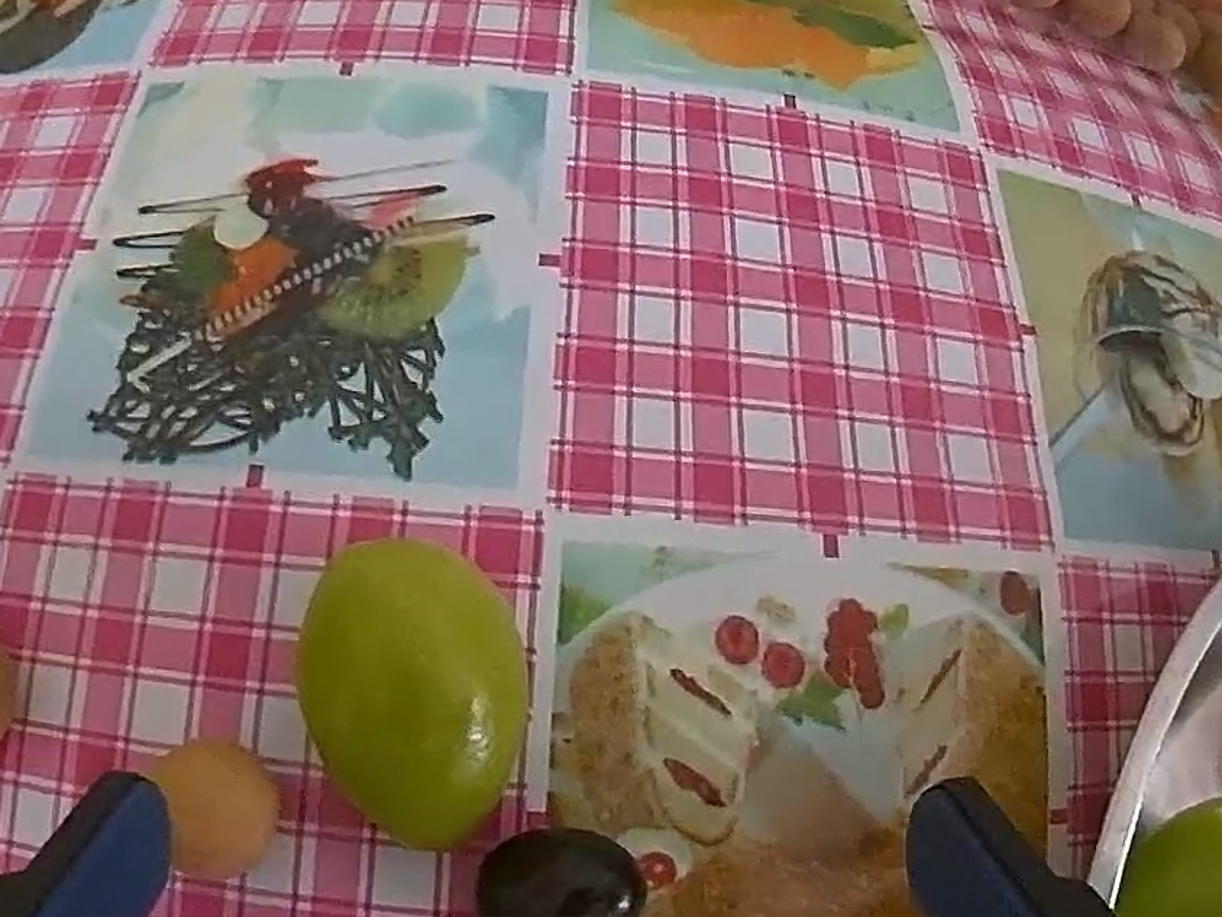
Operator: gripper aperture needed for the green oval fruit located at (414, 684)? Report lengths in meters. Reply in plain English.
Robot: The true width of the green oval fruit located at (414, 684) is 0.038 m.
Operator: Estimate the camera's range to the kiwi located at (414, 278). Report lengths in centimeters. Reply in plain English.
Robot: The kiwi located at (414, 278) appears at a camera distance of 19.9 cm.
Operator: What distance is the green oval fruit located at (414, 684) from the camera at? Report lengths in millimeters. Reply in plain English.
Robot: The green oval fruit located at (414, 684) appears at a camera distance of 138 mm.
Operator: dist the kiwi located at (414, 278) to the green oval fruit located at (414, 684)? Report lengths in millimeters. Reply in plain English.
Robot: The direct distance between the kiwi located at (414, 278) and the green oval fruit located at (414, 684) works out to 102 mm.
